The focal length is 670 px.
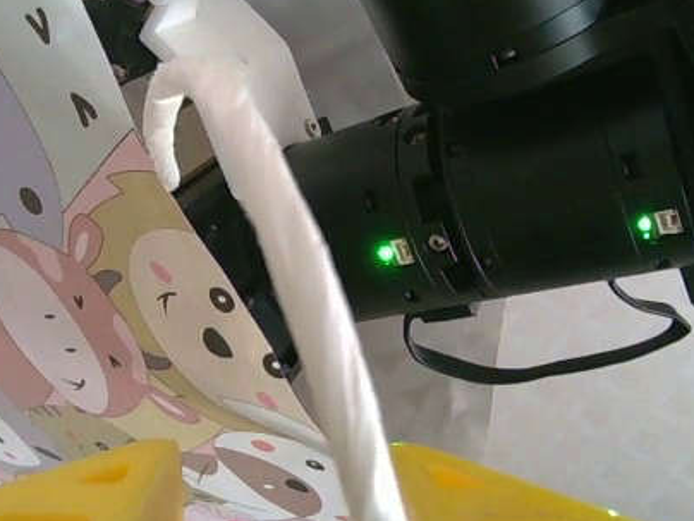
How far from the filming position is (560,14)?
0.406 feet

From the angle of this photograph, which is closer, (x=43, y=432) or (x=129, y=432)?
(x=129, y=432)

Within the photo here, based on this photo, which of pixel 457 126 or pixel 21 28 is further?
pixel 457 126

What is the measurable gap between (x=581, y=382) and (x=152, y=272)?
0.625m

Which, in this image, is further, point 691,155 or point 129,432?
point 129,432

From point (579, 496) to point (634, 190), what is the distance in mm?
649

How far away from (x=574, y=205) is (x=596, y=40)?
3.6cm

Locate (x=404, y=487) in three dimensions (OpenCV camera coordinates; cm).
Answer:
(0.6, 2.6, 7.7)

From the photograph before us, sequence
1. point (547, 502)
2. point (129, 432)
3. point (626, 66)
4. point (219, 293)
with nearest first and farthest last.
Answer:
point (547, 502) → point (219, 293) → point (626, 66) → point (129, 432)

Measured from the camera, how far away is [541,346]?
0.684 m

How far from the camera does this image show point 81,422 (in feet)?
0.553

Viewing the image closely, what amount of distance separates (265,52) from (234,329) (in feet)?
0.364

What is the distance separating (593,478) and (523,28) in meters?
0.668

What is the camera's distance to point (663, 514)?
68.3cm

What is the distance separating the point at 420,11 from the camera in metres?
0.127

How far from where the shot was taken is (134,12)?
17.0 cm

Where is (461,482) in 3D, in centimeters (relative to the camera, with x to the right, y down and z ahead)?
(1.3, 2.6, 8.0)

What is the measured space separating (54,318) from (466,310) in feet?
0.349

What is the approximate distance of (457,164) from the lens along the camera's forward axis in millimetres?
157

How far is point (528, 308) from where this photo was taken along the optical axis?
679mm

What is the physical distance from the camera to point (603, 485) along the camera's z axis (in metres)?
0.699

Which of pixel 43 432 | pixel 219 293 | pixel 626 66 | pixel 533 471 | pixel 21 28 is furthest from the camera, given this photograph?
pixel 533 471

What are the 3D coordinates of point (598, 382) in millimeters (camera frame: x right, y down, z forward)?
(240, 117, 672)
